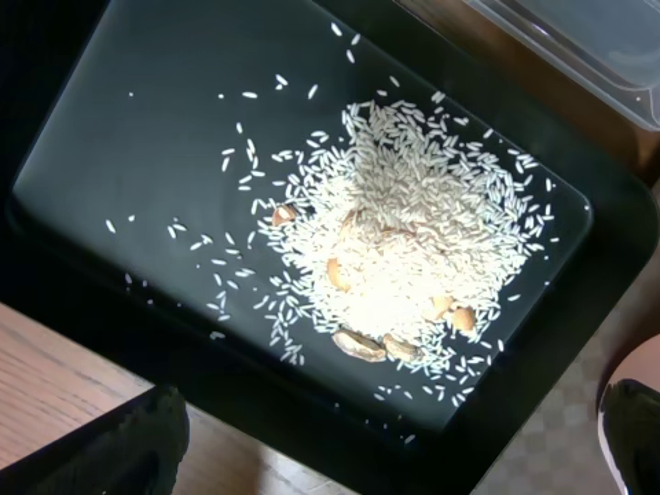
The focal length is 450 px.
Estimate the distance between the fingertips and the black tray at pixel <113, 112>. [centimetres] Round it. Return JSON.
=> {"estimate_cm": 19}
